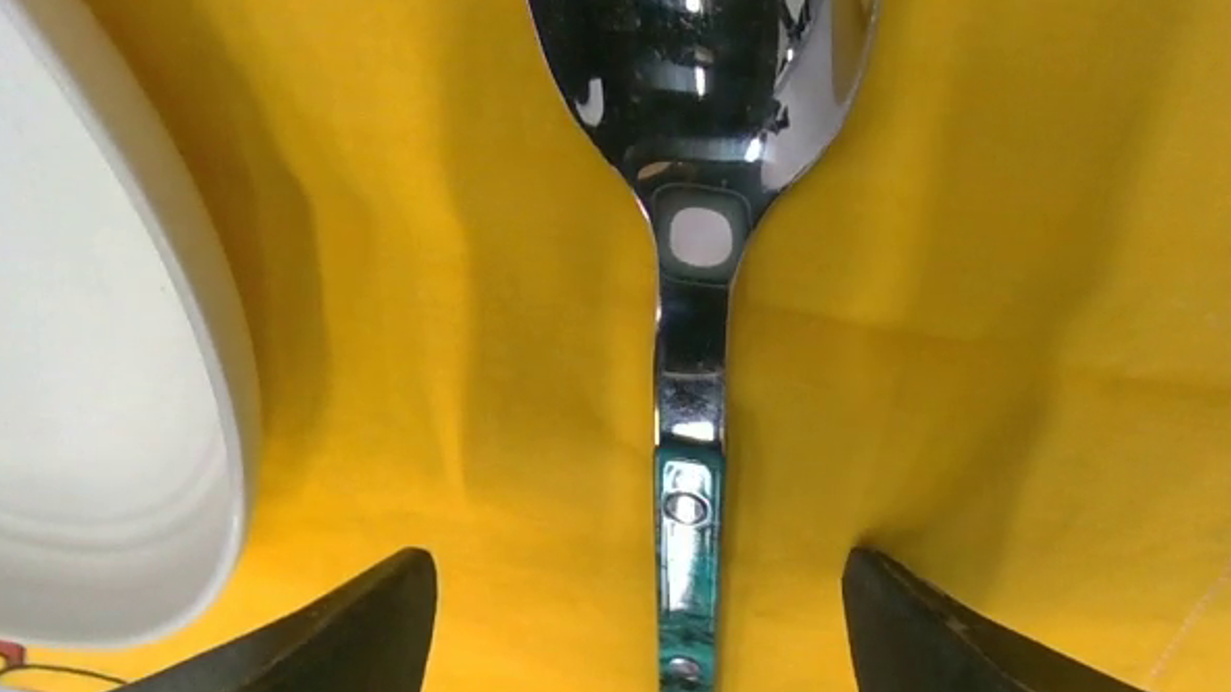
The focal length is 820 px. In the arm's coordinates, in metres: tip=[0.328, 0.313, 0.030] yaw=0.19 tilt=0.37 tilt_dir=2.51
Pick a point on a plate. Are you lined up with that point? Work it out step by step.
Plate: pixel (98, 362)
Where the gripper would land: (644, 547)
Offset right in the image ≈ -0.115 m
Offset up in the image ≈ 0.021 m
Image right, in the arm's axes = (cos(yaw), sin(yaw)) = (cos(0.19), sin(0.19)) = (0.982, 0.189)
Image up, in the arm's axes = (-sin(yaw), cos(yaw)) = (-0.189, 0.982)
Move = offset right × image right + offset up × image up = -0.115 × (0.982, 0.189) + 0.021 × (-0.189, 0.982) = (-0.117, -0.001) m
New position = tip + move = (0.328, 0.313) + (-0.117, -0.001) = (0.211, 0.312) m
Distance to move = √((-0.117)² + (-0.001)²) = 0.117 m
Lined up (within 0.02 m)? 0.117 ≥ 0.02, so no
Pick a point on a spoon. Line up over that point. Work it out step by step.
Spoon: pixel (691, 466)
Where the gripper would land: (644, 547)
Offset right in the image ≈ 0.008 m
Offset up in the image ≈ 0.021 m
Image right, in the arm's axes = (cos(yaw), sin(yaw)) = (cos(0.19), sin(0.19)) = (0.982, 0.189)
Image up, in the arm's axes = (-sin(yaw), cos(yaw)) = (-0.189, 0.982)
Move = offset right × image right + offset up × image up = 0.008 × (0.982, 0.189) + 0.021 × (-0.189, 0.982) = (0.004, 0.022) m
New position = tip + move = (0.328, 0.313) + (0.004, 0.022) = (0.332, 0.335) m
Distance to move = √(0.004² + 0.022²) = 0.022 m
Lined up before the move (within 0.02 m)? 0.022 ≥ 0.02, so no
